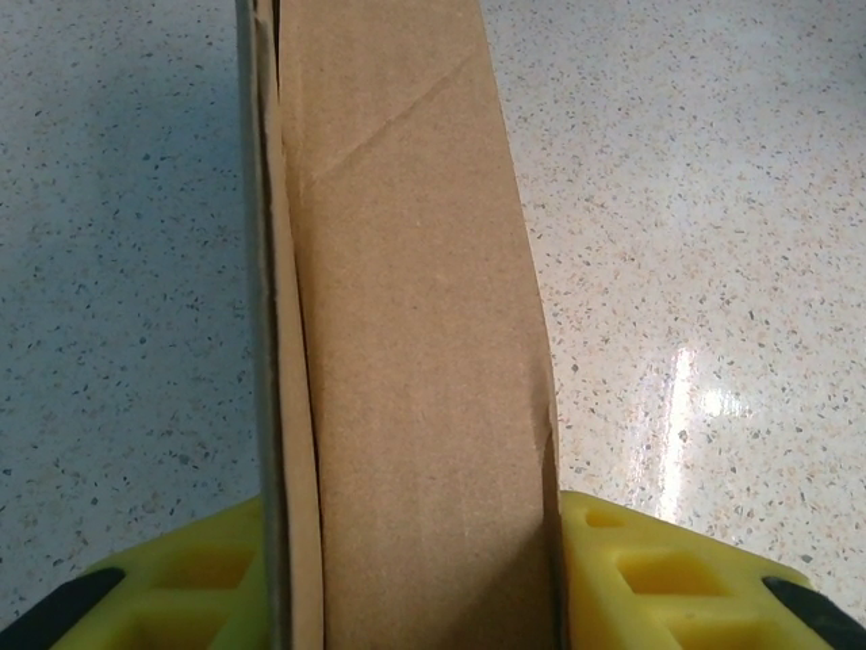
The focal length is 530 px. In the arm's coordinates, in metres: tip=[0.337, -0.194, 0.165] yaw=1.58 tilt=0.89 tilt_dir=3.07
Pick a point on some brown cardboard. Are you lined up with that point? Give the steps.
Brown cardboard: pixel (406, 340)
Where the gripper would land if it went straight down: (440, 517)
Offset right in the image ≈ -0.008 m
Offset up in the image ≈ 0.025 m
Image right, in the arm's axes = (cos(yaw), sin(yaw)) = (cos(1.58), sin(1.58)) = (-0.009, 1.000)
Image up, in the arm's axes = (-sin(yaw), cos(yaw)) = (-1.000, -0.009)
Move = offset right × image right + offset up × image up = -0.008 × (-0.009, 1.000) + 0.025 × (-1.000, -0.009) = (-0.025, -0.008) m
Goal = tip + move = (0.337, -0.194) + (-0.025, -0.008) = (0.312, -0.202) m
Length of the move = √((-0.025)² + (-0.008)²) = 0.026 m
Lined up (within 0.02 m)? 0.026 ≥ 0.02, so no
